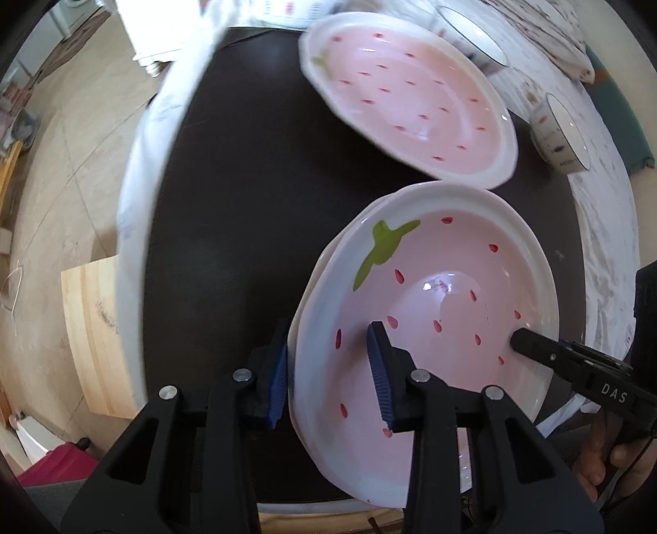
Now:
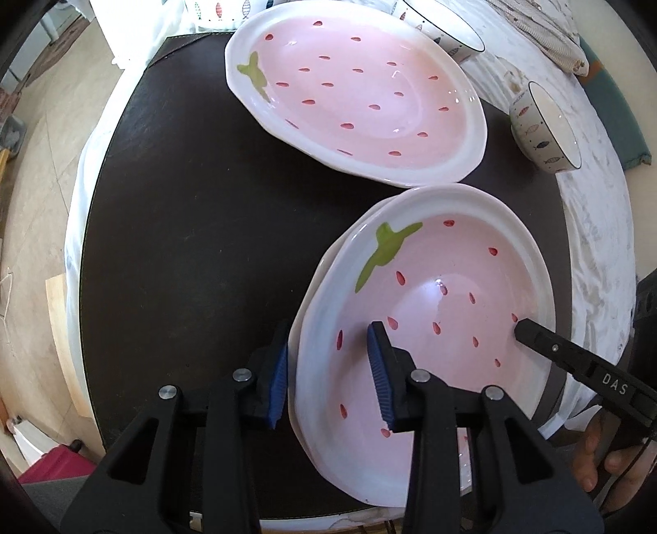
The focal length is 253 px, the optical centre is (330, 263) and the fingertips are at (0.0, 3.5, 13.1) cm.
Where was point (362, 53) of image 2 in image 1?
[414, 68]
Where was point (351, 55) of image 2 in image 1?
[405, 69]
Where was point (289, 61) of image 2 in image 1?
[352, 64]
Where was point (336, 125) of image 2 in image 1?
[390, 126]
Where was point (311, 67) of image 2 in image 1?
[370, 73]
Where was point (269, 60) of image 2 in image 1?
[335, 59]
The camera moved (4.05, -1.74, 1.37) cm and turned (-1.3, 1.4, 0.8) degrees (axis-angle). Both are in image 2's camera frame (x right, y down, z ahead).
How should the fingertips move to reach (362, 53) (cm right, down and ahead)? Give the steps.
Match in image 1: (414, 68)
Lens distortion: too large to triangulate
Depth: about 15.8 cm
Right of the camera: about 2.7 cm
Down from the camera: about -17.8 cm
Offset = (right, down, depth) - fingertips = (2.7, -17.8, 15.8) - (0.0, 3.5, 13.1) = (2.7, -21.3, 2.7) cm
If I closed now, would that point be between the fingertips? no
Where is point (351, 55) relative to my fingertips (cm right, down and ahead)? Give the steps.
Match in image 1: (405, 69)
Lens distortion: too large to triangulate
Depth: about 15.5 cm
Right of the camera: about 1.7 cm
Down from the camera: about -17.1 cm
Offset = (right, down, depth) - fingertips = (1.7, -17.1, 15.5) - (0.0, 3.5, 13.1) = (1.7, -20.6, 2.4) cm
If I closed now, would that point be between the fingertips? no
